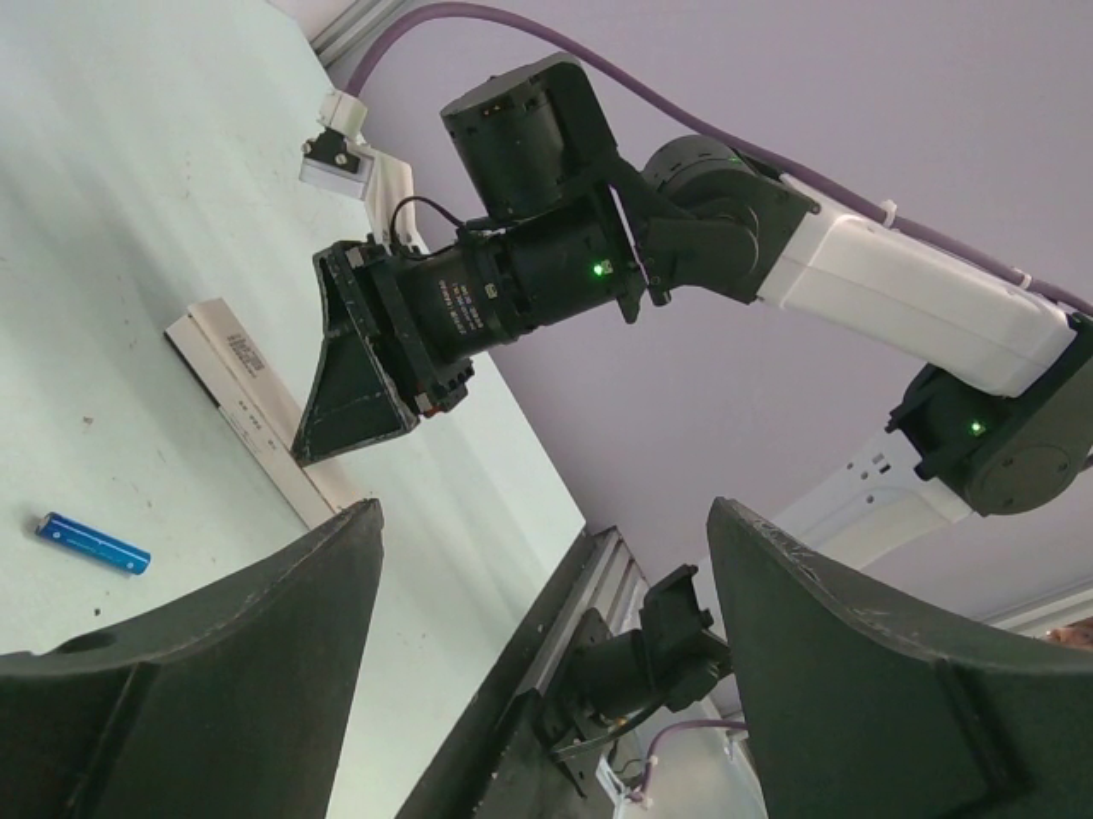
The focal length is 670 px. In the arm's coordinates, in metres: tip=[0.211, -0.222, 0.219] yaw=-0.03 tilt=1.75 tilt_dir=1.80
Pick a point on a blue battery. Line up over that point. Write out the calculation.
Blue battery: at (58, 529)
Spot straight below the gripper: left of the picture
Offset right in the picture: about -0.043 m (measured parallel to the ground, though from here the point appears right of the landing spot)
Offset up in the picture: about 0.084 m
Picture right, in the arm's axes = (cos(yaw), sin(yaw)) = (cos(-0.03), sin(-0.03)) = (1.000, -0.030)
Picture up, in the arm's axes = (-sin(yaw), cos(yaw)) = (0.030, 1.000)
Move = offset right * picture right + offset up * picture up = -0.043 * (1.000, -0.030) + 0.084 * (0.030, 1.000) = (-0.040, 0.085) m
Goal = tip + move = (0.211, -0.222) + (-0.040, 0.085) = (0.171, -0.137) m
Length of the move = sqrt((-0.040)^2 + 0.085^2) = 0.094 m
Lined up to begin with (within 0.02 m)? 0.094 >= 0.02, so no
